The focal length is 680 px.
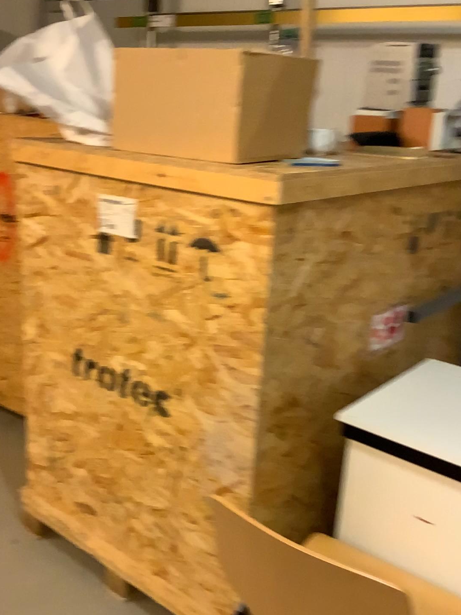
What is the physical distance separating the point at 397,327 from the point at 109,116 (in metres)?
1.17

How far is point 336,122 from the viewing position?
143 inches

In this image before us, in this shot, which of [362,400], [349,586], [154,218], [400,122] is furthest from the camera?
[400,122]

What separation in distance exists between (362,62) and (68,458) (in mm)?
2510

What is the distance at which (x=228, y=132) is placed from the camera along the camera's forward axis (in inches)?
64.6

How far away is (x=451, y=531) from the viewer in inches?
65.1

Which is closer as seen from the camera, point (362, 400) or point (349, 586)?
point (349, 586)

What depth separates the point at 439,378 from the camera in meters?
2.08

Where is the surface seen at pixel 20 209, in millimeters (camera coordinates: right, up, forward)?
(-643, 302, 2063)

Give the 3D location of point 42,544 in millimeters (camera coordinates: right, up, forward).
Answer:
(-662, -836, 2355)

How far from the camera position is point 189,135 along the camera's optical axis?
169 centimetres

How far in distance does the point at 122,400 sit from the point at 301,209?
75 cm

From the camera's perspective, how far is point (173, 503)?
189 centimetres

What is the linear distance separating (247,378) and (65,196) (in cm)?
76

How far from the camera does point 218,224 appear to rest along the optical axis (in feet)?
5.24

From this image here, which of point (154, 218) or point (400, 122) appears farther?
point (400, 122)

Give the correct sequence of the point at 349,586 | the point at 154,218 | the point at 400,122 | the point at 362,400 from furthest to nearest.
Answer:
the point at 400,122 > the point at 362,400 > the point at 154,218 > the point at 349,586

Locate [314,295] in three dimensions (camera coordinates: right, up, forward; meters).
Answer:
(0.22, 0.03, 1.82)

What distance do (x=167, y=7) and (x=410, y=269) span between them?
2.76 metres

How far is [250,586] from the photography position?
135cm

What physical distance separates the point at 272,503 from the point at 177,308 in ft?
2.10

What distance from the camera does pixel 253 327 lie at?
1604 millimetres
